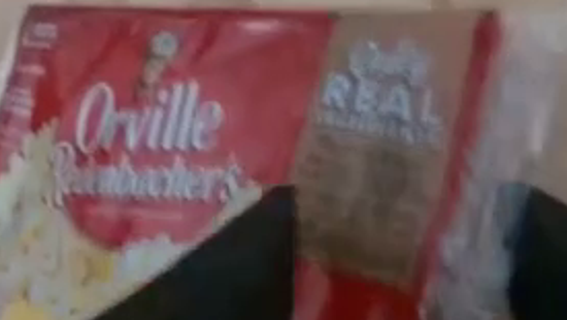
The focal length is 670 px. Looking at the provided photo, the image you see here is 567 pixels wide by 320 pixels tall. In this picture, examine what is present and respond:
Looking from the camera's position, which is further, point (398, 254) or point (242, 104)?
point (242, 104)

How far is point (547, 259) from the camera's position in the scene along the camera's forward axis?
8.5 cm

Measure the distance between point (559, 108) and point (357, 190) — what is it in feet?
0.117

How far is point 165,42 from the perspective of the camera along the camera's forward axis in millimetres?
153

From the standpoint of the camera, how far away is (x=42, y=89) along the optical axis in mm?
181

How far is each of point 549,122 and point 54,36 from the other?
133 millimetres

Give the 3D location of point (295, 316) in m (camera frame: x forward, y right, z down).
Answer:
(0.113, 0.002, 0.026)

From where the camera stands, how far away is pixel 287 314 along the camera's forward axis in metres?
0.096

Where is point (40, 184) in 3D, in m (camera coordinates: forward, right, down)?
(0.176, -0.062, 0.006)

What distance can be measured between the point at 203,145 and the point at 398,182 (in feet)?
0.155

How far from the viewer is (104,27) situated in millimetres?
168

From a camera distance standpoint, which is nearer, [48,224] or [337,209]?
[337,209]

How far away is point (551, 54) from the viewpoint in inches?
3.99

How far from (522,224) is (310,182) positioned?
1.55 inches

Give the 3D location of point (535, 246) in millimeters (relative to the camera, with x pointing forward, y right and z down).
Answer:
(89, 34, 12)

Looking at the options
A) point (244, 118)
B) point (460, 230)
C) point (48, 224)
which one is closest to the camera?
point (460, 230)

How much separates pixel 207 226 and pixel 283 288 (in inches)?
1.81

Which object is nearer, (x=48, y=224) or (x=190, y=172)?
(x=190, y=172)

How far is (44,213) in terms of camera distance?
0.567 ft

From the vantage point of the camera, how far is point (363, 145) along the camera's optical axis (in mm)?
115

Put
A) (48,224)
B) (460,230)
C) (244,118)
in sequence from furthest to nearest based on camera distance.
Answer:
(48,224)
(244,118)
(460,230)

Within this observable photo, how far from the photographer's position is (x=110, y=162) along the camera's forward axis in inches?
6.26

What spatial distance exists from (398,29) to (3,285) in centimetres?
12.6
